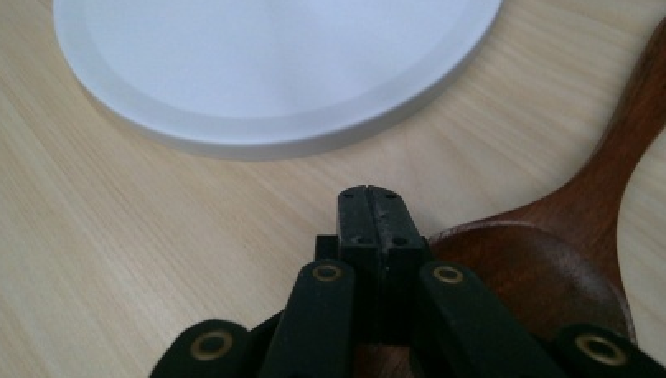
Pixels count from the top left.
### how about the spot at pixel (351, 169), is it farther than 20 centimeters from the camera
nope

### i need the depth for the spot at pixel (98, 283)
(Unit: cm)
12.8

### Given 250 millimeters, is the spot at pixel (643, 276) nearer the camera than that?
yep

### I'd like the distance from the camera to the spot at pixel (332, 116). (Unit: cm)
13.3

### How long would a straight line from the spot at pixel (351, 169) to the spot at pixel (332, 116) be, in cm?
2.1

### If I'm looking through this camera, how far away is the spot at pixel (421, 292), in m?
0.065

